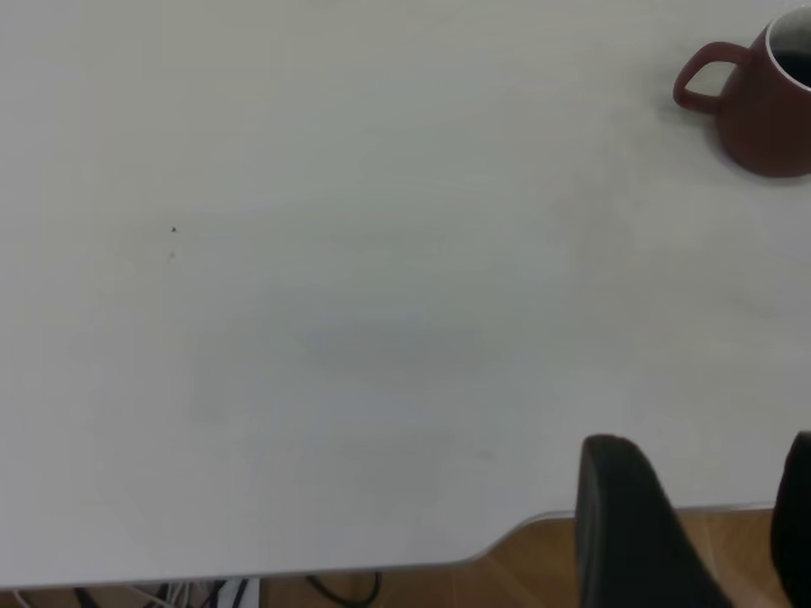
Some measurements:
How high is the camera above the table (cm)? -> The camera is at 47.1 centimetres.
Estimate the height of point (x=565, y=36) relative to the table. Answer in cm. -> Its height is 0.0 centimetres.
